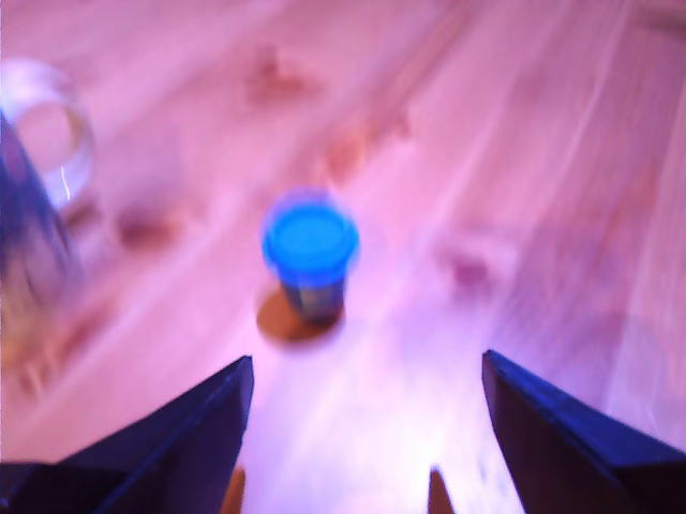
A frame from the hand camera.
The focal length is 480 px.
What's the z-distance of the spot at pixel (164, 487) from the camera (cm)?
The camera is 8.3 cm from the spot at pixel (164, 487).

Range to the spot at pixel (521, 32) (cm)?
35.4 cm from the camera.

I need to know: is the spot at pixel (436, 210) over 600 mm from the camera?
no

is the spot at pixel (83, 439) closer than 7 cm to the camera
no

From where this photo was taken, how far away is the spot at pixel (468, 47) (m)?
Roughly 0.341 m.

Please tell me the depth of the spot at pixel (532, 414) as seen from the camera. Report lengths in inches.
Depth: 3.8 in.

